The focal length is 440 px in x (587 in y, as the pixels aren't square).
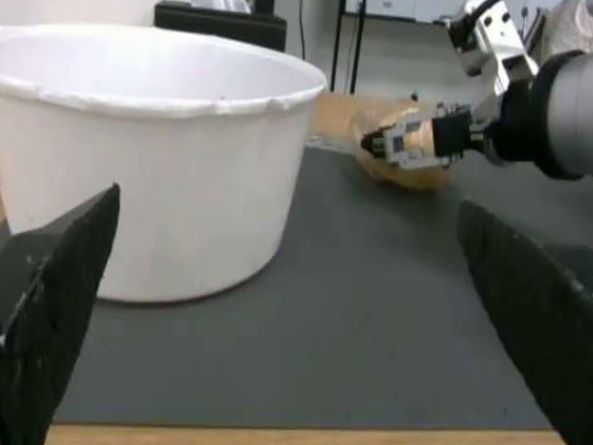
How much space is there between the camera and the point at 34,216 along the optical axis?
22.9 centimetres

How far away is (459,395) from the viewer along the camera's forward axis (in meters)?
0.249

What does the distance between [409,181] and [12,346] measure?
42.1 cm

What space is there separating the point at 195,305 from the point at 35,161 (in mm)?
109

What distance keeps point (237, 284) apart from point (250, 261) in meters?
0.017

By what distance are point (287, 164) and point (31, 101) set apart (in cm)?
14.3

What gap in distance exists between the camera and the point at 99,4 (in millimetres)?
716

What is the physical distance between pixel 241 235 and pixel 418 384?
0.118 m

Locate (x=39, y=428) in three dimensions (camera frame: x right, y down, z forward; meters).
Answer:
(-0.053, 0.032, 0.084)

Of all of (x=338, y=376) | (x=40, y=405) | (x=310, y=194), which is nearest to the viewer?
(x=40, y=405)

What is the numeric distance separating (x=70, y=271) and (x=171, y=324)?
0.157 meters

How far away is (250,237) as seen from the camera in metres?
0.271

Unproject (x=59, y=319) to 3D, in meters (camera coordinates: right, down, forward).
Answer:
(-0.052, 0.016, 0.091)

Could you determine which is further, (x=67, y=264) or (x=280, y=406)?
(x=280, y=406)

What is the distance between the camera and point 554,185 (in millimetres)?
565

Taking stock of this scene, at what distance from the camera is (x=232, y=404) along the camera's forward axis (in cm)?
21.5

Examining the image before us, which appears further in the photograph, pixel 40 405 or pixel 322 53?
pixel 322 53

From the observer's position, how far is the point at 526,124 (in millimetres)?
333

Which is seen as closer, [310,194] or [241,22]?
[310,194]

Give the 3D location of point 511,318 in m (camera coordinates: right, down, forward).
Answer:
(0.050, 0.017, 0.108)

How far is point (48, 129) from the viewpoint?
0.199 metres

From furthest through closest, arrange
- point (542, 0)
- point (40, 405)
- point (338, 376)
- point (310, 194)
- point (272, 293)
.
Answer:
point (542, 0) → point (310, 194) → point (272, 293) → point (338, 376) → point (40, 405)

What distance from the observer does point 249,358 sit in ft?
0.785
